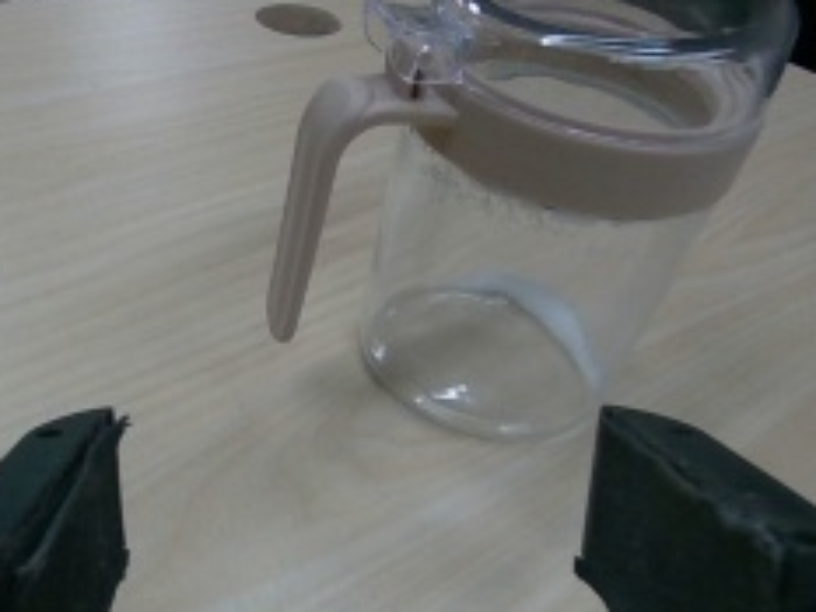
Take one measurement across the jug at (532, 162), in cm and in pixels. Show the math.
Actual size ~ 8.4 cm
Opposite edges: (370, 77), (689, 245)
Size in the image = sqrt((689 - 370)**2 + (245 - 77)**2) = 361 px
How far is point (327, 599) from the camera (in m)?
0.18
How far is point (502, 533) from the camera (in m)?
0.20
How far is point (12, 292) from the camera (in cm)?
23.8
